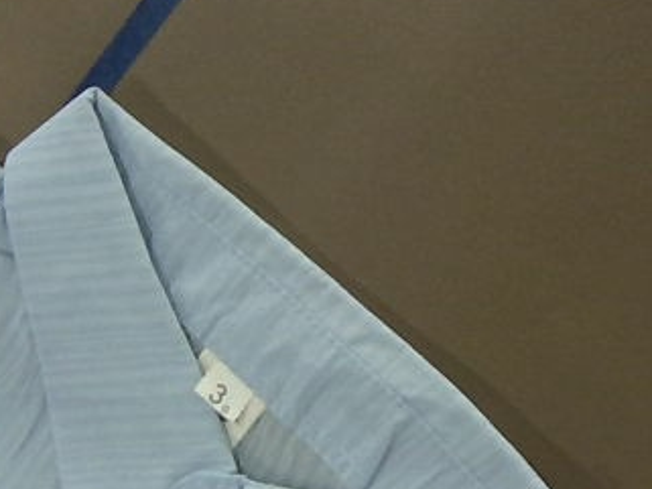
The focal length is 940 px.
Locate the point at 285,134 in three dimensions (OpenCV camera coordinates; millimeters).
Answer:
(-12, -32, 269)

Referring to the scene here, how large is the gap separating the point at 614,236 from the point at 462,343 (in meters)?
0.051

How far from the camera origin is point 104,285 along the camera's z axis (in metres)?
0.285

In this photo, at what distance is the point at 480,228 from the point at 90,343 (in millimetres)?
123

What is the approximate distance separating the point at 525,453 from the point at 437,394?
2.8 cm

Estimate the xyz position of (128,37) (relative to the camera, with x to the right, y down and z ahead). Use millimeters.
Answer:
(-59, -62, 282)

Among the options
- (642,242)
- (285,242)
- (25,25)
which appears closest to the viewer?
(642,242)

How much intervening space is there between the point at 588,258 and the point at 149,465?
14.5 cm

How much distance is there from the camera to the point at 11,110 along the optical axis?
0.297 meters

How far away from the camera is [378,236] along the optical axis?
264mm

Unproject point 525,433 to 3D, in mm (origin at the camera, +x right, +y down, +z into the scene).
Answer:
(54, 51, 256)

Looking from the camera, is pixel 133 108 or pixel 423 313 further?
pixel 133 108

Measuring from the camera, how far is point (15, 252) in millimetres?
294

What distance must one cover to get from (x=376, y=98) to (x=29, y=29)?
114 millimetres

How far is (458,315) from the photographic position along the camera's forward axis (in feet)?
0.849

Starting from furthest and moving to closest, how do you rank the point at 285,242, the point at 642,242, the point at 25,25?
the point at 25,25 → the point at 285,242 → the point at 642,242

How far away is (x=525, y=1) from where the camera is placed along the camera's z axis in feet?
0.807

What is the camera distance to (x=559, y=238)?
0.815 feet

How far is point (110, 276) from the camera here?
284 millimetres

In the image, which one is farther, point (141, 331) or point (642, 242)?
point (141, 331)

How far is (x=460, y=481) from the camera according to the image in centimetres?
25.9

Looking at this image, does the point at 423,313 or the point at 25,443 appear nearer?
the point at 423,313

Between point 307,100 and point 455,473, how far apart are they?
0.112 metres
